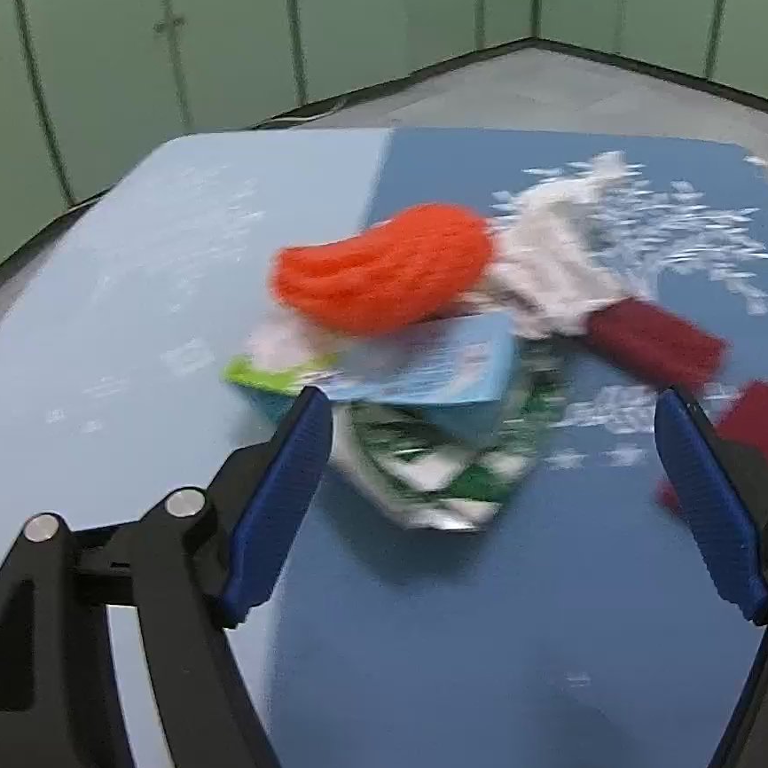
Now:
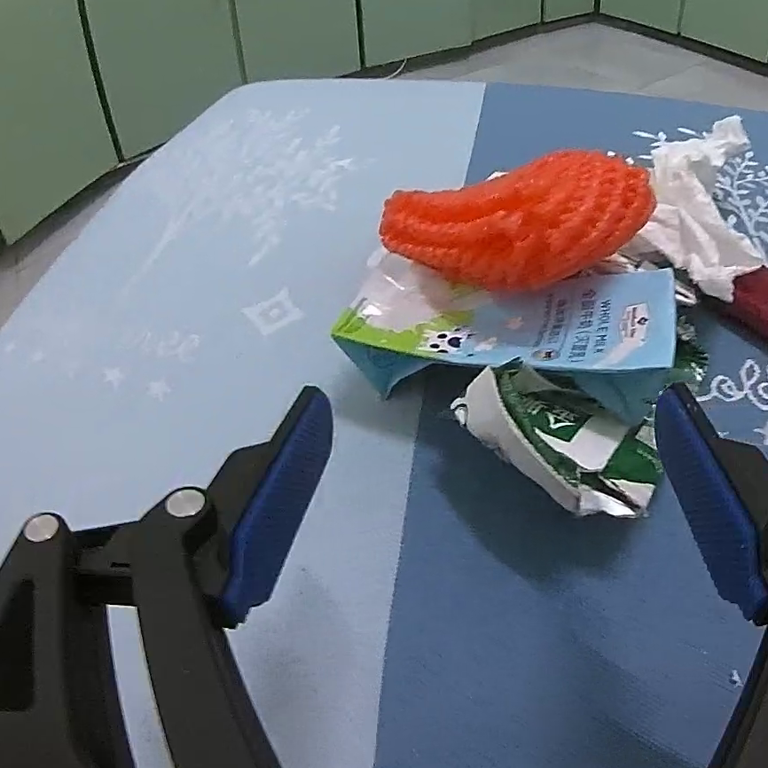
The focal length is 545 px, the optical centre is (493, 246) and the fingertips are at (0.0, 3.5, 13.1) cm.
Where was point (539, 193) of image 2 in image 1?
[382, 250]
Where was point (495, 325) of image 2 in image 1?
[360, 365]
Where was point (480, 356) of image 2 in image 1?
[343, 393]
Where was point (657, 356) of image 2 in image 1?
[489, 390]
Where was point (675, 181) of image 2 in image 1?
[538, 222]
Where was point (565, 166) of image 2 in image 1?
[414, 221]
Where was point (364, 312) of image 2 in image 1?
[250, 358]
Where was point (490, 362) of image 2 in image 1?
[349, 398]
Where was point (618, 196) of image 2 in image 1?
[457, 247]
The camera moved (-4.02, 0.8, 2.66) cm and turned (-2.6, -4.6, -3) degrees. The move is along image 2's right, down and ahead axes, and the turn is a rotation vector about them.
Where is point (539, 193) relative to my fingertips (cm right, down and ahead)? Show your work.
In image 1: (382, 250)
Lens distortion: small
With the camera's turn undone = (382, 250) rotated by (2.6, 4.6, 3) degrees = (427, 221)
Disparity in x = 427 − 539 = -112 px
Pixels from centre = 427 − 493 = -66 px
Depth = (focal length × move right − pixels from centre × move ahead) / disparity = (545 × (-4.02) − (-66) × 2.66) / (-112) = (-2190.9 − (-175.56)) / (-112) = -2015.34 / (-112) = 18.0 cm
Right of the camera = (x − centre x) × depth / focal length = (539 − 493) × 18.0 / 545 = 1.5 cm
Down from the camera = (y − centre y) × depth / focal length = (193 − 246) × 18.0 / 545 = -1.8 cm
From the fingertips = (right, down, depth) − fingertips = (1.5, -1.8, 18.0) − (0.0, 3.5, 13.1) = (1.5, -5.3, 4.9) cm
Between the fingers? no
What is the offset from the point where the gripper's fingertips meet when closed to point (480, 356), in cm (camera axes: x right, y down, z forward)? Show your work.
In image 1: (343, 393)
Lens distortion: too large to triangulate
Depth ≈ 17.3 cm
Right of the camera = (x − centre x) × depth / focal length = (480 − 493) × 17.3 / 545 = -0.4 cm
Down from the camera = (y − centre y) × depth / focal length = (356 − 246) × 17.3 / 545 = 3.5 cm
From the fingertips = (right, down, depth) − fingertips = (-0.4, 3.5, 17.3) − (0.0, 3.5, 13.1) = (-0.4, 0.0, 4.2) cm
Between the fingers? no
